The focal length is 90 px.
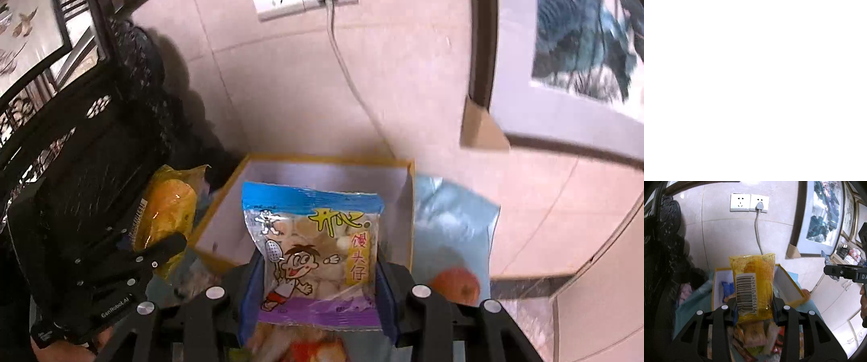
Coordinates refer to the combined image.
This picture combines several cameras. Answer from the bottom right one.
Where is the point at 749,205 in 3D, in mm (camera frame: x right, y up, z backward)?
(-23, 277, -296)

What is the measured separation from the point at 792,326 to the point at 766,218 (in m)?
0.42

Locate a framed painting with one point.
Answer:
(823,216)

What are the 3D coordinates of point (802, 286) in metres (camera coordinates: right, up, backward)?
(0.541, -0.189, -0.871)

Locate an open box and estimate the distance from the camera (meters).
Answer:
(789, 287), 0.367 meters

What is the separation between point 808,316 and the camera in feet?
0.20

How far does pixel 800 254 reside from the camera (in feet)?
1.58

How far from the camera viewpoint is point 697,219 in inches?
10.43

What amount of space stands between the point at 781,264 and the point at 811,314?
52.4 centimetres

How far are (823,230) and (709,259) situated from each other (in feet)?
2.60

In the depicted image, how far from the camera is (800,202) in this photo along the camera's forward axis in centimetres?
30.2

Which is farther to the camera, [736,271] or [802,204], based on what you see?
[802,204]

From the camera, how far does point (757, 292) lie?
0.09 m

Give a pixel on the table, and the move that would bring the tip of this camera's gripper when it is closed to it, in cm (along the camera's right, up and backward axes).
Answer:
(690, 306), offset (-30.1, -13.6, -15.3)

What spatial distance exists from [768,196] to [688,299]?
1.940 feet

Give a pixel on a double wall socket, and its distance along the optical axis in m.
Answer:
(749, 202), 0.286 m

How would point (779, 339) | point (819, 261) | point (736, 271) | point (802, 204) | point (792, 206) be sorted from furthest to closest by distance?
point (819, 261), point (792, 206), point (802, 204), point (779, 339), point (736, 271)

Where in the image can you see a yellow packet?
(754,284)

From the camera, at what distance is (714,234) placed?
0.34 meters

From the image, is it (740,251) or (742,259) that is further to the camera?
(740,251)

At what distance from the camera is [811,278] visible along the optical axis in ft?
2.74

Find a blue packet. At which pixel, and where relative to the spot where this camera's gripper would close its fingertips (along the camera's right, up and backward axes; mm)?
(727, 291), offset (-124, -63, -234)

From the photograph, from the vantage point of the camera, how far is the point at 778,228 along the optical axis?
0.40 metres
